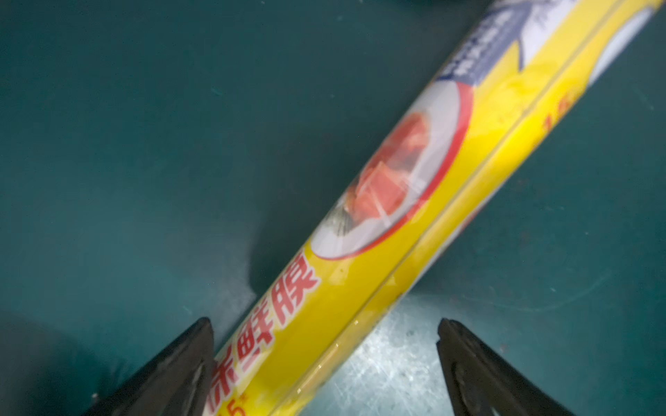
Could you estimate how far the point at (277, 72) is from the camera? Give it in cm.
11 centimeters.

Quick one: depth of the loose yellow roll at pixel (378, 202)? Give it in cm.
7 centimeters.

Of the point at (329, 339) and the point at (193, 149), which sits deeper in the scene?
The point at (193, 149).

How distant is the point at (277, 72) from the loose yellow roll at pixel (378, 202)? Give it in cm.
7 centimeters.

Of the two, the point at (65, 112) and the point at (481, 133), which is closest to the camera?
The point at (481, 133).

